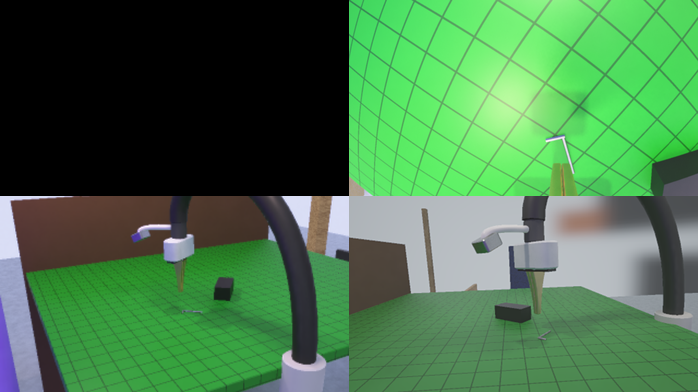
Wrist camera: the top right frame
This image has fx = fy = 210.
> To get the tool pointing straight at the block @ column 688, row 175, which way do I go and by how much, in m? Use signs: + is right and down.
+0.162, +0.042
> How far forward until the jaws are level with the block @ column 688, row 175, in m?
0.020
> How far is the hex key @ column 565, row 147 from where the fingertips are, in m?
0.062
